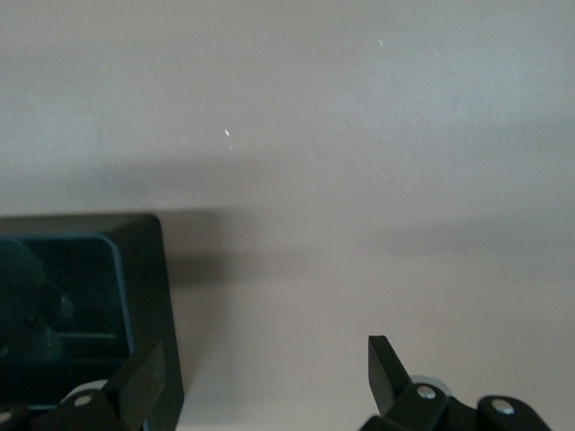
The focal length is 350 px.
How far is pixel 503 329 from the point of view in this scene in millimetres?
357

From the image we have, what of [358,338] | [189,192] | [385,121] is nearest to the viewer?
[385,121]

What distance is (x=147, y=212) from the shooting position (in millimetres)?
343

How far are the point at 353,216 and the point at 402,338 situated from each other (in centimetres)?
14.2

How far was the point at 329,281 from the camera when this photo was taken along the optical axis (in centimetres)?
35.3

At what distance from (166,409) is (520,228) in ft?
1.237

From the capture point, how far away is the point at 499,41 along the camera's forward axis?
0.298 m

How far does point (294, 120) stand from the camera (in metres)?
0.318

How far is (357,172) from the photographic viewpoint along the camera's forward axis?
0.327 metres

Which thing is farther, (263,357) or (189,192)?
(263,357)

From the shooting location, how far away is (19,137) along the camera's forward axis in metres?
0.329

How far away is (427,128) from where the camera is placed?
0.316 m

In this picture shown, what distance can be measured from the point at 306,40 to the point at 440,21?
11.6 cm

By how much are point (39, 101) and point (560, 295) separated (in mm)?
541

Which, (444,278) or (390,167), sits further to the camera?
(444,278)

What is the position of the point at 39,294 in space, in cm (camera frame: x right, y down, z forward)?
(-25.1, 7.8, 34.5)

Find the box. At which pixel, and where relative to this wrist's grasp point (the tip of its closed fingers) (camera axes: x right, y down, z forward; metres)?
(154, 278), offset (-0.108, -0.005, 0.140)

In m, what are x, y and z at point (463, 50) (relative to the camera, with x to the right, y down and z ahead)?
(0.151, -0.145, 0.300)
